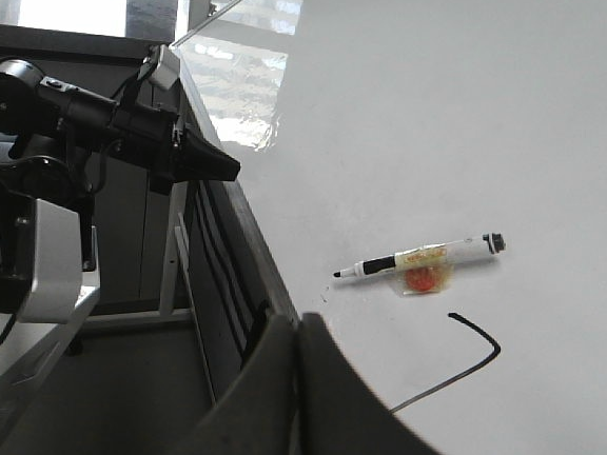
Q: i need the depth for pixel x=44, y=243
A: 24.8 centimeters.
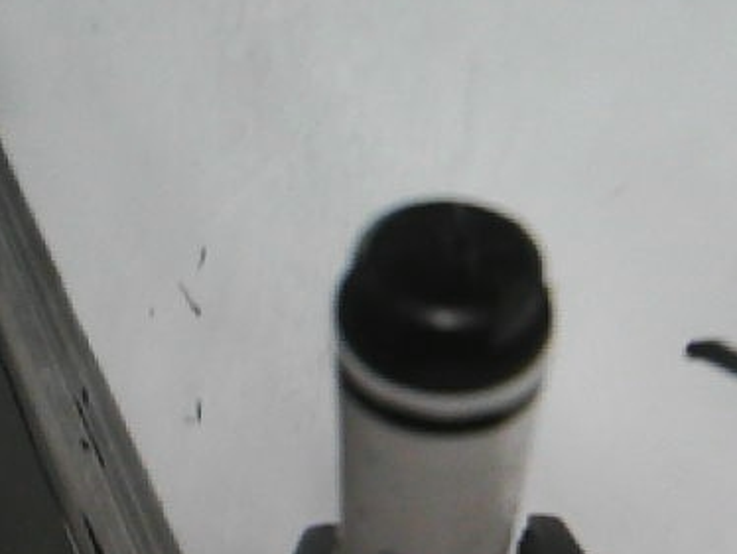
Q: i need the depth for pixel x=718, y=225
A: 17.6 centimeters.
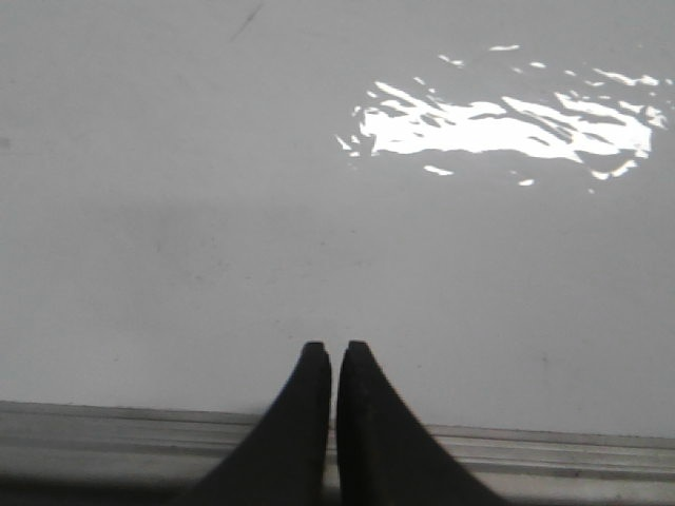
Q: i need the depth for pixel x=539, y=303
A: 18.3 centimeters.
